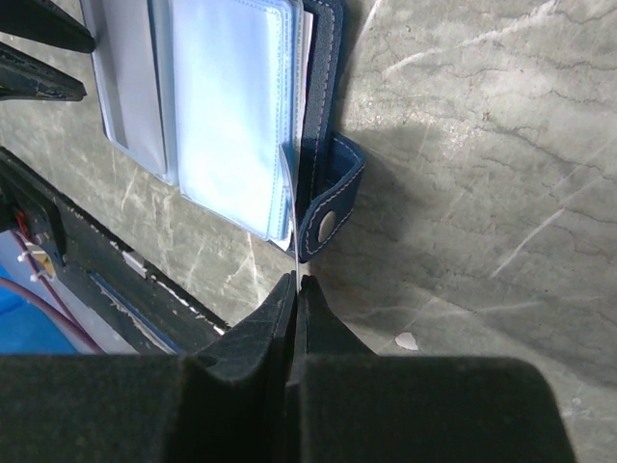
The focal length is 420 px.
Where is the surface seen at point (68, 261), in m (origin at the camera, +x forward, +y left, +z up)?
(0.401, 0.228, -0.029)

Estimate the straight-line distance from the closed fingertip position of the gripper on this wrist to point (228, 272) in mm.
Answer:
92

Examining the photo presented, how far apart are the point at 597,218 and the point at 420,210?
0.049 m

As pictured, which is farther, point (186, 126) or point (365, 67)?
point (186, 126)

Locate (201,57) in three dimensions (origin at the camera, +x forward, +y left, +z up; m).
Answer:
(0.158, 0.040, 0.066)

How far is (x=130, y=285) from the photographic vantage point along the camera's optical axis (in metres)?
0.336

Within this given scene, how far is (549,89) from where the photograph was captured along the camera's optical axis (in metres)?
0.100

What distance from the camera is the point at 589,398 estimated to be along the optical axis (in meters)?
0.126

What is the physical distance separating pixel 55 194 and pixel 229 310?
220mm

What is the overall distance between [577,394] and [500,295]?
3.9 centimetres

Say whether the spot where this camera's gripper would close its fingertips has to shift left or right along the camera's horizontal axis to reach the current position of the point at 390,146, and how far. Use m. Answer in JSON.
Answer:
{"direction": "right", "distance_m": 0.030}

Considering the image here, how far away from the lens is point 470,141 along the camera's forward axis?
0.118 meters

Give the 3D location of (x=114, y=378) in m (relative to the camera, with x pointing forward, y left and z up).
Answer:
(0.032, 0.015, -0.011)

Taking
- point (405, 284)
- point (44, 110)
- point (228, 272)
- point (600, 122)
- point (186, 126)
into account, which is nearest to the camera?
point (600, 122)

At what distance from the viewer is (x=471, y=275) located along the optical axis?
13.5cm

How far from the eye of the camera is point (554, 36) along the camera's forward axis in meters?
0.095

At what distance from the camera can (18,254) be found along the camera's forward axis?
1.747 feet

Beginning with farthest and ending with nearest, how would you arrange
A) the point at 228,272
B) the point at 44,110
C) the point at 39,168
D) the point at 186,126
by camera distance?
the point at 39,168 → the point at 44,110 → the point at 228,272 → the point at 186,126

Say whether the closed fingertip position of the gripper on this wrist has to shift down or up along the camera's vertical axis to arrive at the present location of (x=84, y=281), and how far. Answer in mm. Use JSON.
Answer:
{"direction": "down", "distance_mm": 29}

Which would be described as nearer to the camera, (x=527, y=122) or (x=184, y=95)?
(x=527, y=122)

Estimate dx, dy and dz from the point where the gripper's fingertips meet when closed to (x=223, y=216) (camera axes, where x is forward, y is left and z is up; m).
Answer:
(0.047, 0.037, 0.025)

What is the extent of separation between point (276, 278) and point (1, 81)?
14.9 cm

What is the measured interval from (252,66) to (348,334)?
10.2 cm

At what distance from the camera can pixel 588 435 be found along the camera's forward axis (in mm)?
132

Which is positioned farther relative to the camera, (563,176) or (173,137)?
(173,137)

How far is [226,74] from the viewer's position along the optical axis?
0.155 m

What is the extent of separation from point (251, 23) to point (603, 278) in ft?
0.430
